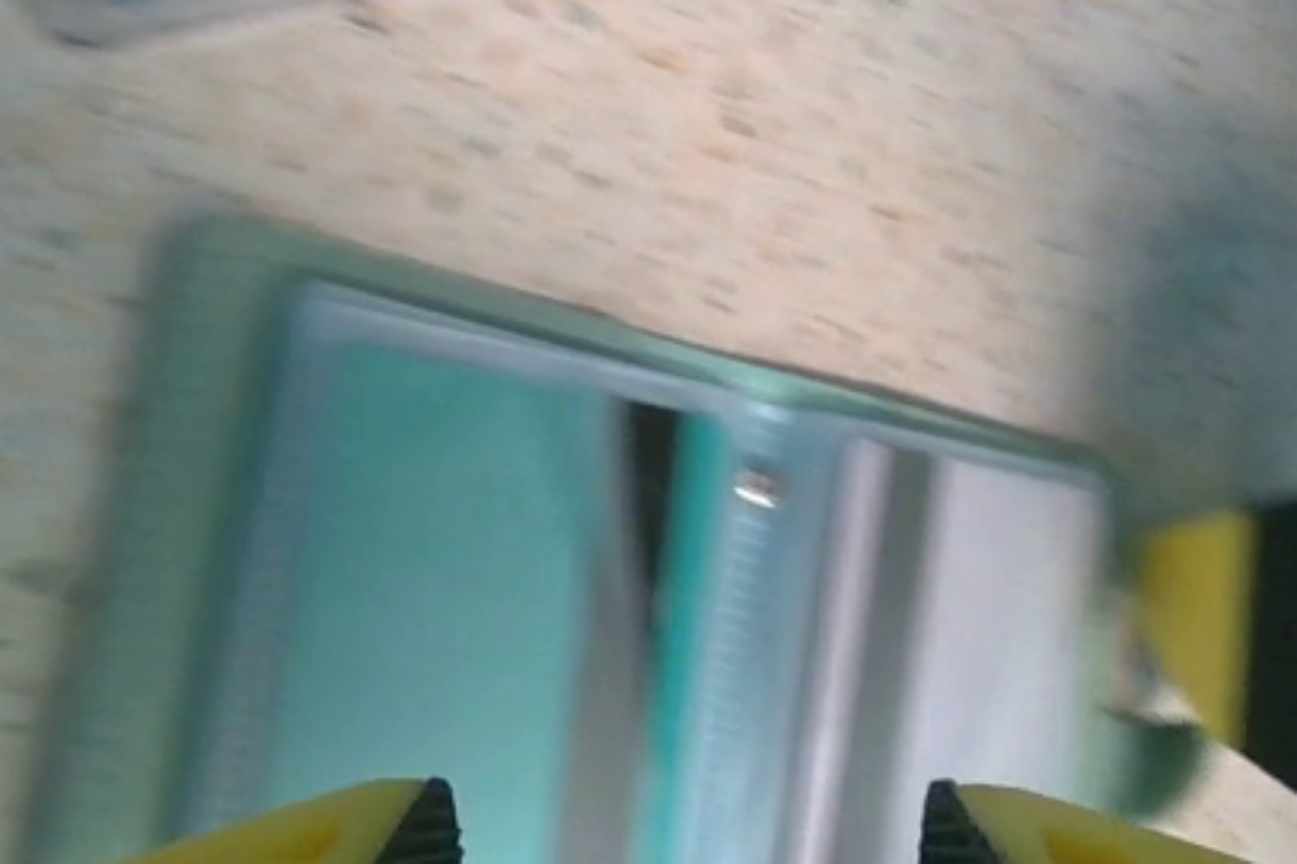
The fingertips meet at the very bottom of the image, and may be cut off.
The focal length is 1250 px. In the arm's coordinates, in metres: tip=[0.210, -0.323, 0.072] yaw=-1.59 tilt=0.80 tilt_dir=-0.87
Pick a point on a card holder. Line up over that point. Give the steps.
Card holder: pixel (514, 683)
Going straight down, the gripper lands at: (397, 713)
Gap right in the picture ≈ 0.015 m
Gap up in the picture ≈ 0.001 m
Picture right, in the arm's axes = (cos(yaw), sin(yaw)) = (cos(-1.59), sin(-1.59)) = (-0.019, -1.000)
Picture up, in the arm's axes = (-sin(yaw), cos(yaw)) = (1.000, -0.019)
Move = gap right × picture right + gap up × picture up = 0.015 × (-0.019, -1.000) + 0.001 × (1.000, -0.019) = (0.001, -0.015) m
New position = tip + move = (0.210, -0.323) + (0.001, -0.015) = (0.211, -0.338) m
Distance to move = √(0.001² + (-0.015)²) = 0.015 m
Lined up before moving (within 0.02 m)? 0.015 < 0.02, so yes
